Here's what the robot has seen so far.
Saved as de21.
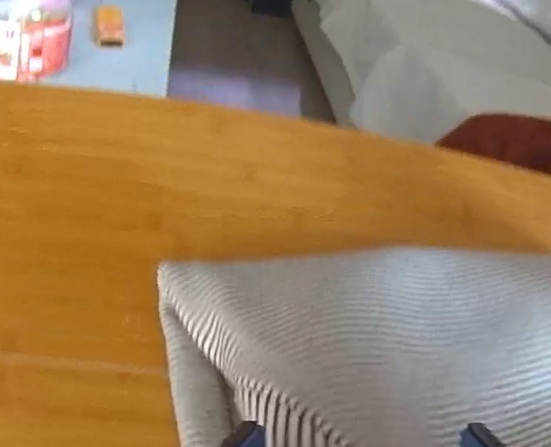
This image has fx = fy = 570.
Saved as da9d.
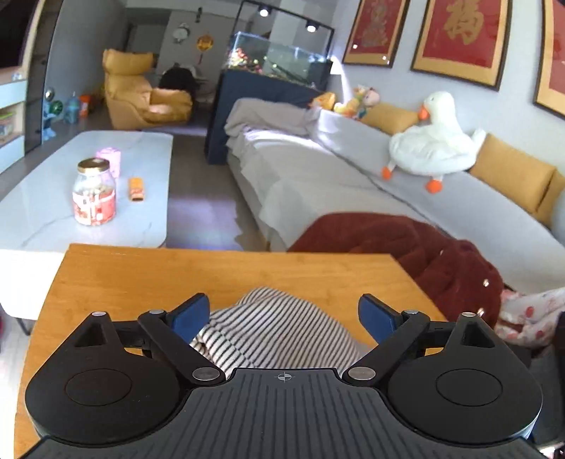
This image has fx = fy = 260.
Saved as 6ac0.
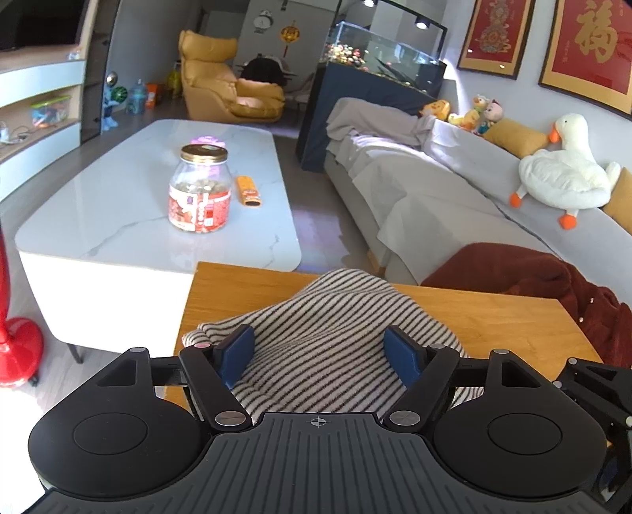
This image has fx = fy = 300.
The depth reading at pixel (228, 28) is 166 inches.
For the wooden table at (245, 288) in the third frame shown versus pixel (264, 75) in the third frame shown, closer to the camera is the wooden table at (245, 288) in the third frame shown.
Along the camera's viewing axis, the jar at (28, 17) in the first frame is 24 inches out.
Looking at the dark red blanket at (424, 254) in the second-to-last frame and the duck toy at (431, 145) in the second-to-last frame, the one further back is the duck toy.
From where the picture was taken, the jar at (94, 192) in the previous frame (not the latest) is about 19 inches away.
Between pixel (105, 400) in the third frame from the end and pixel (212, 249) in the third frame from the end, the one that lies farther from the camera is pixel (212, 249) in the third frame from the end.
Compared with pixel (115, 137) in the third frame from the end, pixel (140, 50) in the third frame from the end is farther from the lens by 16 inches.
